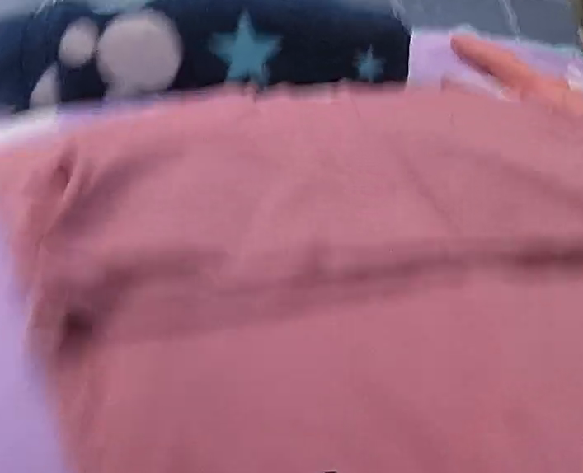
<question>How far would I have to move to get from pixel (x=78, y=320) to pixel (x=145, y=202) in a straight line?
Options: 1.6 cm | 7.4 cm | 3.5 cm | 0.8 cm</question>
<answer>7.4 cm</answer>
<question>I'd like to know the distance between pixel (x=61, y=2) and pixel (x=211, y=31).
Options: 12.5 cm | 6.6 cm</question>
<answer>12.5 cm</answer>
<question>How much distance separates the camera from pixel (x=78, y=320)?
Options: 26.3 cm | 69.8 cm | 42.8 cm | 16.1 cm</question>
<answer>16.1 cm</answer>
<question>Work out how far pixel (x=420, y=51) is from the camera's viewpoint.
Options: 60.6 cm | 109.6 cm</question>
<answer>60.6 cm</answer>
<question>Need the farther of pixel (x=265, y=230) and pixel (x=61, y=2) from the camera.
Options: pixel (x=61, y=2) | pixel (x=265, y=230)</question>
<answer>pixel (x=61, y=2)</answer>
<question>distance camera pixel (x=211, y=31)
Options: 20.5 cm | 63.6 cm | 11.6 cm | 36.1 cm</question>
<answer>36.1 cm</answer>
